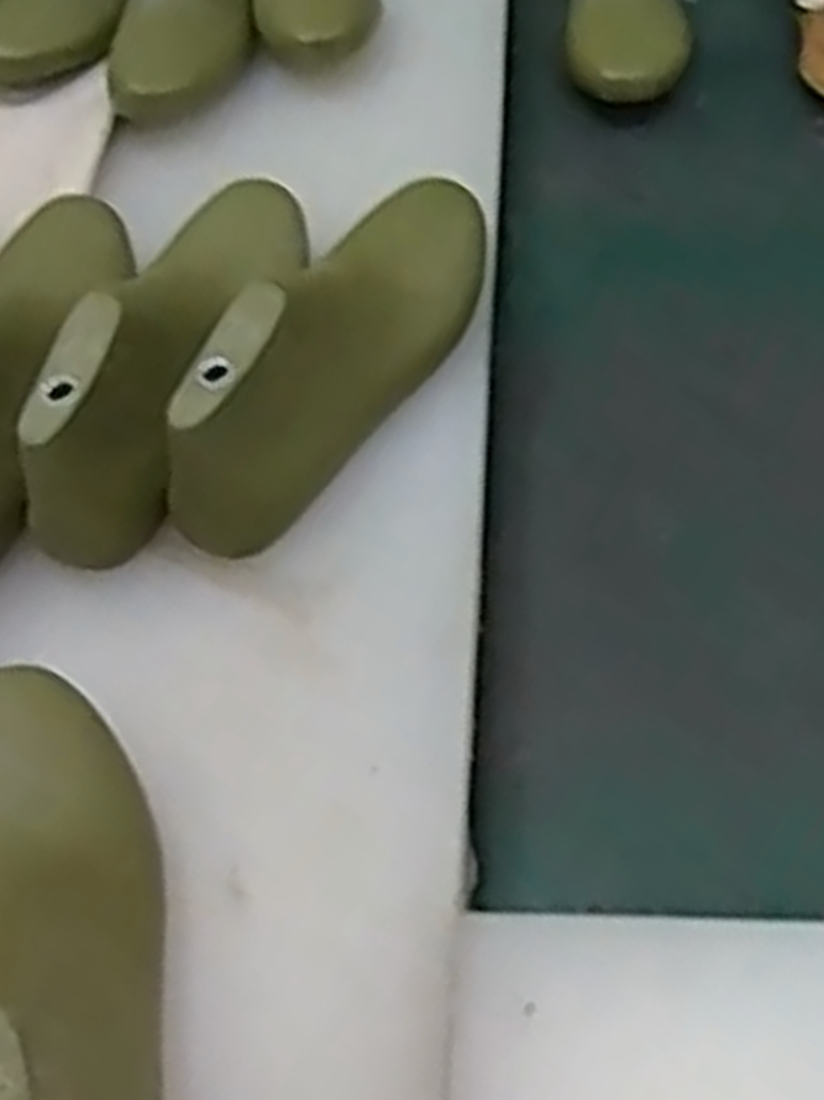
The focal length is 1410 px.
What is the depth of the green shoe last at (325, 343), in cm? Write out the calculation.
Endpoints: (470, 191), (169, 517)
Actual span ≈ 20.8 cm
Span in the image = √((470 − 169)² + (517 − 191)²) = 444 px
Depth = focal length × actual span / span in the image = 1410 × 20.8 / 444 = 66.1 cm
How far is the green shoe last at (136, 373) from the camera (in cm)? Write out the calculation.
Endpoints: (260, 179), (49, 556)
Actual span ≈ 20.5 cm
Span in the image = √((260 − 49)² + (556 − 179)²) = 432 px
Depth = focal length × actual span / span in the image = 1410 × 20.5 / 432 = 66.9 cm
